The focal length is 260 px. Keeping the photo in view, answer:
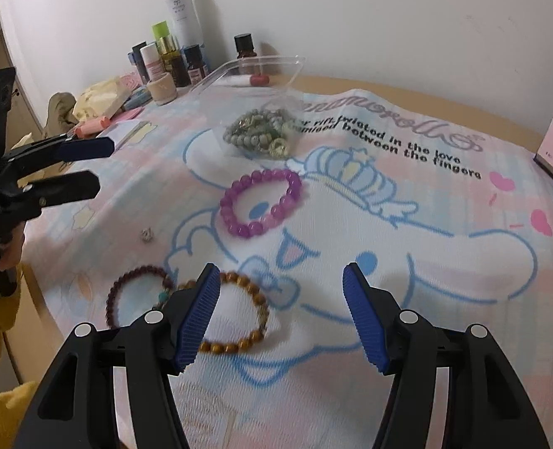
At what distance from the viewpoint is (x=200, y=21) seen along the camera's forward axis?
1.245 ft

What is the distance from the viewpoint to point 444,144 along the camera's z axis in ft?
0.710

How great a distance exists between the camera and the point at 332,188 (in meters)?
0.195

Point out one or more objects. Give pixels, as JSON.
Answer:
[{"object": "purple bracelet", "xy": [262, 202]}]

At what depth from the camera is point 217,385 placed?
0.400 feet

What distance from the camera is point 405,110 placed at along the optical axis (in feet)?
0.860

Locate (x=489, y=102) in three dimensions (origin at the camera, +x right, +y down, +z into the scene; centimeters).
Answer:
(32.1, -17.6, 25.0)

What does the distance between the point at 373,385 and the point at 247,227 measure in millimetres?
131

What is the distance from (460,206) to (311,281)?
138 millimetres

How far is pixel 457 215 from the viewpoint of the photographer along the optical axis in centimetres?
16.5

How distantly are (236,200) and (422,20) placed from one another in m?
0.351

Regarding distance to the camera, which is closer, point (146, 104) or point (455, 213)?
point (455, 213)

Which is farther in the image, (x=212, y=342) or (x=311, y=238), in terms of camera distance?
(x=311, y=238)

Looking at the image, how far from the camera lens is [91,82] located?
67.9cm

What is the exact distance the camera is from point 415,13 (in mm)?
223

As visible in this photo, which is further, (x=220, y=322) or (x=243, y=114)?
(x=243, y=114)

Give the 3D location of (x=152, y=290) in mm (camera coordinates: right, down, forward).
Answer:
(-89, 49, 166)

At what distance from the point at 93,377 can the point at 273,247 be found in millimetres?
132
